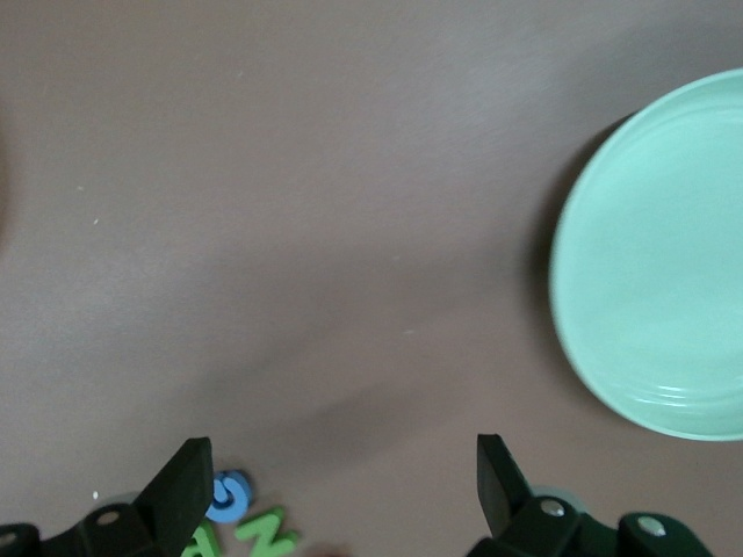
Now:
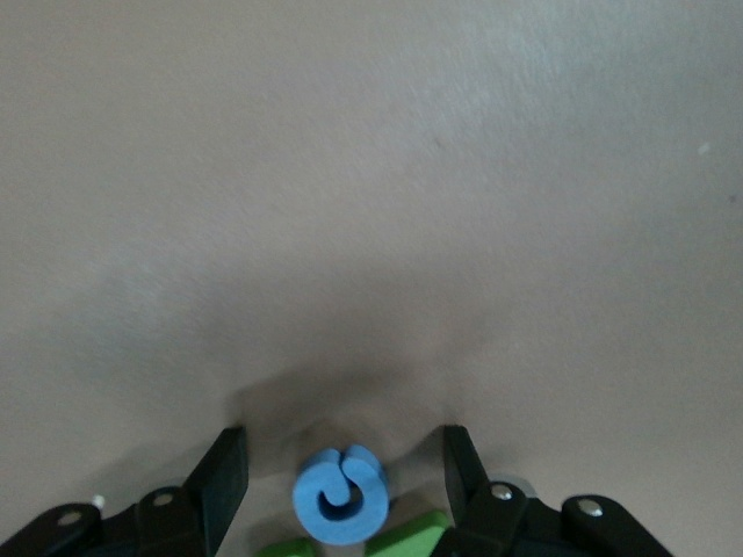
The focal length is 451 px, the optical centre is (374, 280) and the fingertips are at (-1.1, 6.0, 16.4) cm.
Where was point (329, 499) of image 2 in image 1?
[216, 498]
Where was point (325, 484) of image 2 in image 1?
[214, 490]
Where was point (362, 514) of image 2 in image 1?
[234, 507]
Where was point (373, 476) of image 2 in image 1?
[238, 487]
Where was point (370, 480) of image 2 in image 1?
[237, 489]
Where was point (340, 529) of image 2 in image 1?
[223, 514]
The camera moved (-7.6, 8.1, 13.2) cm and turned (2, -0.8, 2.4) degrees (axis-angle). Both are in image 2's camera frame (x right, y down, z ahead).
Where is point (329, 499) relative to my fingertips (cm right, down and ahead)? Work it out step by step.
Match in image 1: (216, 498)
Lens distortion: small
Without the rotation = (216, 498) rotated by (-2, 0.8, -2.4) degrees = (230, 523)
Parallax in x = 230 - 329 = -99 px
Pixels from centre = 230 - 374 = -144 px
Depth = (focal length * move right - pixels from centre * move ahead) / parallax = (451 * (-7.6) - (-144) * 13.2) / (-99) = (-3427.6 - (-1900.8)) / (-99) = -1526.8 / (-99) = 15.4 cm
Right of the camera = (x - centre x) * depth / focal length = (329 - 374) * 15.4 / 451 = -1.5 cm
Down from the camera = (y - centre y) * depth / focal length = (499 - 280) * 15.4 / 451 = 7.5 cm
Offset = (right, down, depth) - fingertips = (-1.5, 7.5, 15.4) - (-1.1, 6.0, 16.4) = (-0.4, 1.5, -1.0) cm
Would closing now pinch that exact spot? maybe
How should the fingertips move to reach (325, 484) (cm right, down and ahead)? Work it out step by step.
Match in image 1: (214, 490)
Lens distortion: small
Without the rotation = (214, 490) rotated by (-2, 0.8, -2.4) degrees = (228, 515)
Parallax in x = 228 - 325 = -97 px
Pixels from centre = 228 - 374 = -146 px
Depth = (focal length * move right - pixels from centre * move ahead) / parallax = (451 * (-7.6) - (-146) * 13.2) / (-97) = (-3427.6 - (-1927.2)) / (-97) = -1500.4 / (-97) = 15.5 cm
Right of the camera = (x - centre x) * depth / focal length = (325 - 374) * 15.5 / 451 = -1.7 cm
Down from the camera = (y - centre y) * depth / focal length = (484 - 280) * 15.5 / 451 = 7.0 cm
Offset = (right, down, depth) - fingertips = (-1.7, 7.0, 15.5) - (-1.1, 6.0, 16.4) = (-0.6, 1.0, -0.9) cm
Would closing now pinch that exact spot? yes
